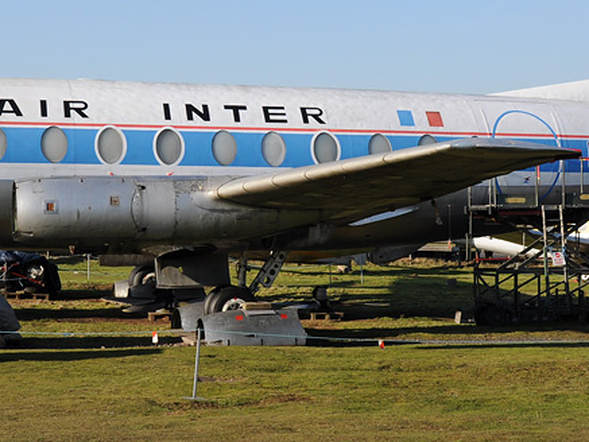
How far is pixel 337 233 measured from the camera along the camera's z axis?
20.9m

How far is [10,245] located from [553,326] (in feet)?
38.2

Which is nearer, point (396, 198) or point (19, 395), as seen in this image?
point (19, 395)

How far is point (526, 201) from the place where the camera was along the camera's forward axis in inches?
872

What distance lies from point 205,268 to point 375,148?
4.26 meters

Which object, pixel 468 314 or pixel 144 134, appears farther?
pixel 468 314

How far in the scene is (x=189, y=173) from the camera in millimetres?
18762

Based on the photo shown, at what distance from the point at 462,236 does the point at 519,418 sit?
11167mm

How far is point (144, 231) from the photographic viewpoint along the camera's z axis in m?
18.0

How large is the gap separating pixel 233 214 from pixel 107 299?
9656 millimetres

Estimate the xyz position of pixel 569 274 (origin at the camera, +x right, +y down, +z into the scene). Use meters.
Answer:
(6.14, 1.18, 22.37)

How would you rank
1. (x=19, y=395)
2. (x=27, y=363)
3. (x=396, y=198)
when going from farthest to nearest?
(x=396, y=198)
(x=27, y=363)
(x=19, y=395)

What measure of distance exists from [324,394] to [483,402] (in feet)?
6.75

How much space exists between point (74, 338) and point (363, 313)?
7.92 meters

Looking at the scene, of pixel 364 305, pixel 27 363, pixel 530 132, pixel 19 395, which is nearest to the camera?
pixel 19 395

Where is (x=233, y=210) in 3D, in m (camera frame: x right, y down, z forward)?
(-1.14, -0.19, 18.41)

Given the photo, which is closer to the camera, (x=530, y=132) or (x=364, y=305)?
(x=530, y=132)

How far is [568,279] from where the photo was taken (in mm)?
22487

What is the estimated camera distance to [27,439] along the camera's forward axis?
9626mm

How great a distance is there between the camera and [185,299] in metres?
20.5

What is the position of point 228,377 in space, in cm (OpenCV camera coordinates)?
(-96, 226, 1432)

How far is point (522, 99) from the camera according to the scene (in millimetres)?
22674

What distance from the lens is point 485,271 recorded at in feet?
76.9
